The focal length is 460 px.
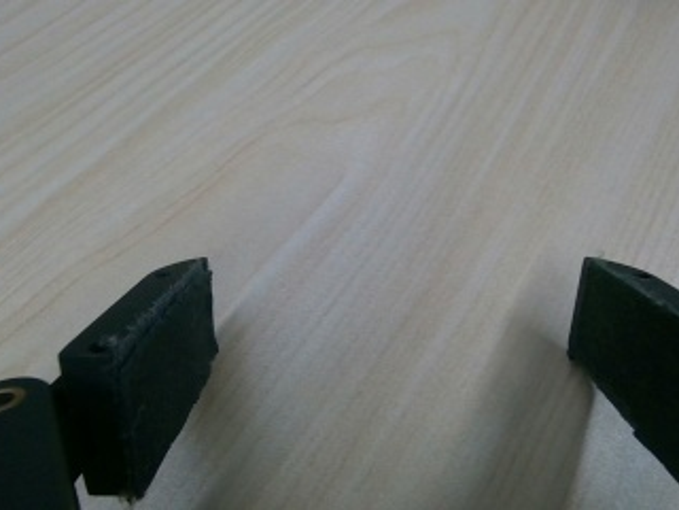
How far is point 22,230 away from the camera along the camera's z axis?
0.12m

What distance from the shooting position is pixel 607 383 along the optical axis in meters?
0.08

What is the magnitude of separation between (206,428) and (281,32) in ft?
0.41

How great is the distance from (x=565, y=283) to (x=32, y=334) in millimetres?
126

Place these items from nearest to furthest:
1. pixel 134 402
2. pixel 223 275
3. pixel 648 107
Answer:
pixel 134 402, pixel 223 275, pixel 648 107

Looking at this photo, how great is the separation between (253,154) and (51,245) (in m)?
0.06

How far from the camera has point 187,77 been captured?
14.7cm

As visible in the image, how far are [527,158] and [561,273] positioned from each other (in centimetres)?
3.6

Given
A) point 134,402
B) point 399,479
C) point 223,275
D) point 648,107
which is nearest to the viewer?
point 134,402

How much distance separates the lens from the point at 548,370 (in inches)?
3.92

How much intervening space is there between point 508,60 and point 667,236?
0.07 meters

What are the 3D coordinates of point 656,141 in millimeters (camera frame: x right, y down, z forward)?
(91, -33, 129)

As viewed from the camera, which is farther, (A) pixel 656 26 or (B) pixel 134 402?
(A) pixel 656 26

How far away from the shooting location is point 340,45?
152 mm

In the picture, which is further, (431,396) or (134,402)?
(431,396)

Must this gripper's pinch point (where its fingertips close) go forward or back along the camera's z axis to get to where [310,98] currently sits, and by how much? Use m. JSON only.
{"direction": "forward", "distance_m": 0.027}

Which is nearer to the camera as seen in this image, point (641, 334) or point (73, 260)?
point (641, 334)

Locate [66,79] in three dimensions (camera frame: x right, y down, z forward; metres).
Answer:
(-0.087, -0.056, 0.148)

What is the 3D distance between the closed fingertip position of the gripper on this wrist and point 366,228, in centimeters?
1.6

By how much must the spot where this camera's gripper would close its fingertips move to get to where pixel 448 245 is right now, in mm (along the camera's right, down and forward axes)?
(15, -10, 2)

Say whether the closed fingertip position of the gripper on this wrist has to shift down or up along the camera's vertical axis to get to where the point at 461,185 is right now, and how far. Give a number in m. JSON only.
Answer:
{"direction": "up", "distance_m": 0.026}

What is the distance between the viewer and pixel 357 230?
0.12 metres

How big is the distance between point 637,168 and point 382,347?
0.288 feet

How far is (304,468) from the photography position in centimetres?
9.2

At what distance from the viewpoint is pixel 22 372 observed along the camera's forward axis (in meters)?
0.10

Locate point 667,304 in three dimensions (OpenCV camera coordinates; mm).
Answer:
(49, 7, 67)

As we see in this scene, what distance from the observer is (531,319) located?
0.10m
